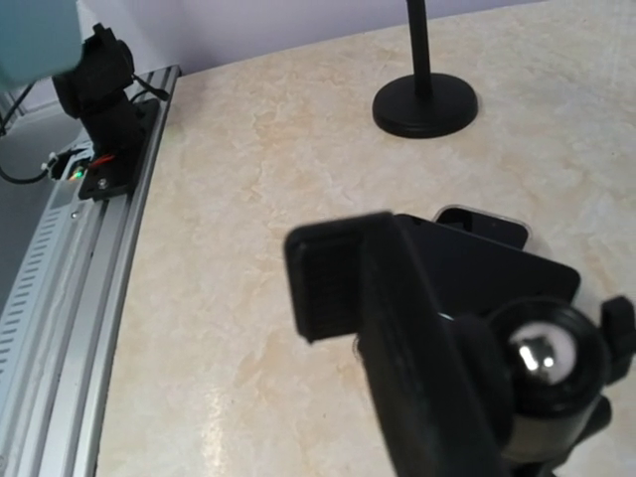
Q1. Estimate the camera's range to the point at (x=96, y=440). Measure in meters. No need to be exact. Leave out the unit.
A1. 0.33

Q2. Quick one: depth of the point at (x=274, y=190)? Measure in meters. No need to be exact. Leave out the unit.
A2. 0.49

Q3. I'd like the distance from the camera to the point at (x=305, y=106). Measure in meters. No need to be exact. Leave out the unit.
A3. 0.58

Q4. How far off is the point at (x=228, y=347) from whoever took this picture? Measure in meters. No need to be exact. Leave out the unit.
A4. 0.37

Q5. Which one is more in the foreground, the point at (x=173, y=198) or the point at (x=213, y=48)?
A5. point at (x=173, y=198)

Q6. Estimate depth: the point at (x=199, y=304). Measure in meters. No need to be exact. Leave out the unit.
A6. 0.40

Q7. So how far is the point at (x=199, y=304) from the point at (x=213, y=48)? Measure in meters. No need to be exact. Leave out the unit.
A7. 0.50

